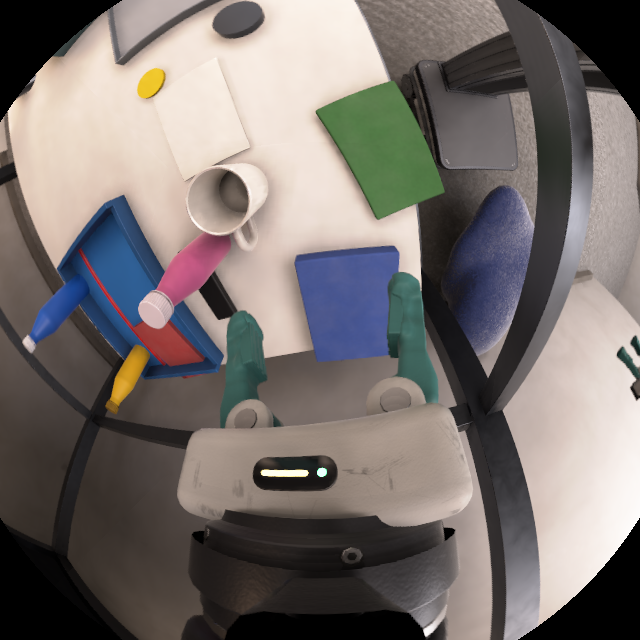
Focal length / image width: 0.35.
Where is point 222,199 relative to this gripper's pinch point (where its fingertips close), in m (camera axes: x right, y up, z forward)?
(-0.136, 0.160, 0.141)

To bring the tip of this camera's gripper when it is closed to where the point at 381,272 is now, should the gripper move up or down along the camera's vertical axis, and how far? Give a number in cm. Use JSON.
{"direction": "up", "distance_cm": 6.2}

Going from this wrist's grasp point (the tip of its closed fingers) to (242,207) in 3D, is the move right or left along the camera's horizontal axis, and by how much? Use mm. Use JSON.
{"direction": "left", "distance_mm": 107}

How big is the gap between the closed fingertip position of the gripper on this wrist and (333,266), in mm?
201

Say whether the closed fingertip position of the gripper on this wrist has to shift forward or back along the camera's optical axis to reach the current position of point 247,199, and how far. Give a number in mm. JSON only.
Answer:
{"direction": "forward", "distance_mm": 144}

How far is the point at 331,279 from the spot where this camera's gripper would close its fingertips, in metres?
0.209

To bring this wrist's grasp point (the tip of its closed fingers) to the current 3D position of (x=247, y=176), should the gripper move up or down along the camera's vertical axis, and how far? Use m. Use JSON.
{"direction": "up", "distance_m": 0.138}

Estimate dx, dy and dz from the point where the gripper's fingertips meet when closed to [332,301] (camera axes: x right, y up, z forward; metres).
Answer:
(0.019, 0.021, 0.228)

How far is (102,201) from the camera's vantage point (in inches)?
9.22

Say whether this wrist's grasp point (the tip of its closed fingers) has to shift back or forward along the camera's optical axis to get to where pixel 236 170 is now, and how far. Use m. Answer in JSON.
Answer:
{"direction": "forward", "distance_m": 0.053}

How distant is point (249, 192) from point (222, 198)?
0.108 metres

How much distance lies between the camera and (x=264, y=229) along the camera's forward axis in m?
0.302

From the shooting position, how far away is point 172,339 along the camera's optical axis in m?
0.428

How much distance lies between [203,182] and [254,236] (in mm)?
99

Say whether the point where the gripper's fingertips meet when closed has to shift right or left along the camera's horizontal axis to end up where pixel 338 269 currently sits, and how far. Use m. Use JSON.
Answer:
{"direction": "right", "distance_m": 0.026}

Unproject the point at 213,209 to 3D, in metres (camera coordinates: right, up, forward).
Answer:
(-0.135, 0.140, 0.243)

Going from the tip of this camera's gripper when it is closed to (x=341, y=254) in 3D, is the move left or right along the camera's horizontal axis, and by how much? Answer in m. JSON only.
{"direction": "right", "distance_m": 0.030}

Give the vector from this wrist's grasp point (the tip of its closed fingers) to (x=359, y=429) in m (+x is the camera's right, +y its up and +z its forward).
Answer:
(0.008, -0.031, -0.079)

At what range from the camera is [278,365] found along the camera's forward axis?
1.360 meters

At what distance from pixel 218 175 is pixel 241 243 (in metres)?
0.103
